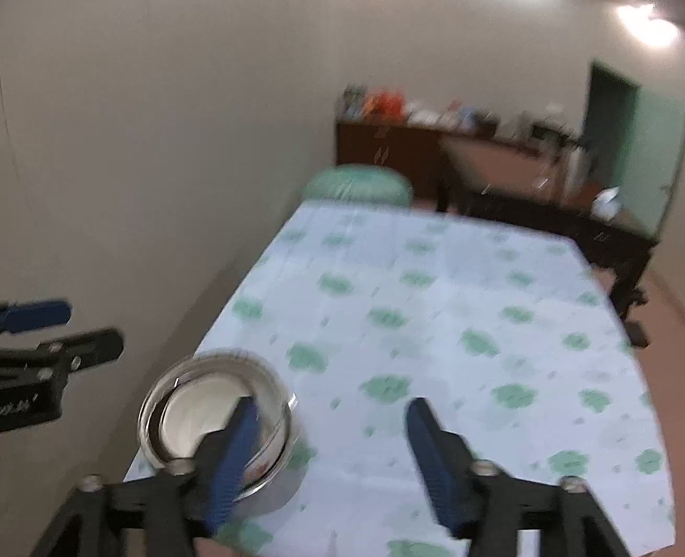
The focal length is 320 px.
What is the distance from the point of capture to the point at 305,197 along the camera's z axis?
1.546 metres

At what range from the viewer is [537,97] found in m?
2.444

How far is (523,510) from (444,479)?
0.093ft

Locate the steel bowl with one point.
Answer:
(219, 421)

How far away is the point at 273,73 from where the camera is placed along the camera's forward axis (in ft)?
3.921

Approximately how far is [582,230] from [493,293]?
799 mm

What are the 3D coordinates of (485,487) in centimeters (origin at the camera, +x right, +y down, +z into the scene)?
(4.4, 6.0, 7.3)

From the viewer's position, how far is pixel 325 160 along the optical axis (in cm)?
241.7

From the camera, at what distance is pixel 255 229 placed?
126.4 centimetres

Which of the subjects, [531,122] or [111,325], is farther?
[531,122]

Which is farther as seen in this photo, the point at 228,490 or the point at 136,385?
the point at 136,385

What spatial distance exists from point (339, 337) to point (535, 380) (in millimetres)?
314

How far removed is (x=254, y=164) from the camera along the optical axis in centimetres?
117.1

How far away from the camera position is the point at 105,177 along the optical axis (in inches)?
18.97

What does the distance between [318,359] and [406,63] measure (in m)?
3.127

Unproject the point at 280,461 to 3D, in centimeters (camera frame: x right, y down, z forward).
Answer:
(-5.8, 17.2, 26.6)

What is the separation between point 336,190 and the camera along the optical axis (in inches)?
56.63

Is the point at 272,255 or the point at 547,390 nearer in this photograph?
the point at 547,390
